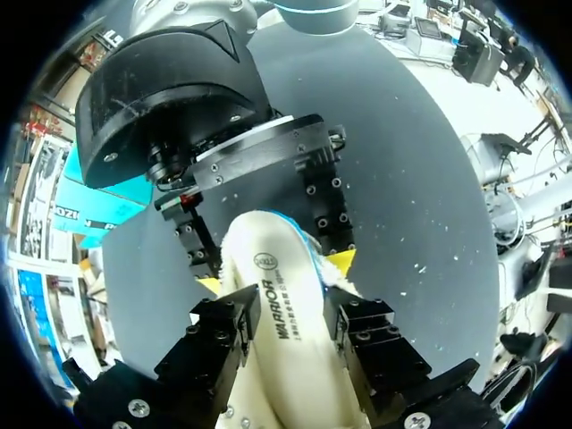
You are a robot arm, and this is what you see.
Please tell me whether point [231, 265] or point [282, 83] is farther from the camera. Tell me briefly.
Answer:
I think point [282, 83].
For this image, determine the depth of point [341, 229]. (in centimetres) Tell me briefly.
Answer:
About 10.1 centimetres from the camera.
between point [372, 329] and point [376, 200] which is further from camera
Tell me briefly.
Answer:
Point [376, 200], by depth.
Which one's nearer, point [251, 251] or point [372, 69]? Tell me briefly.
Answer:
Closer: point [251, 251]
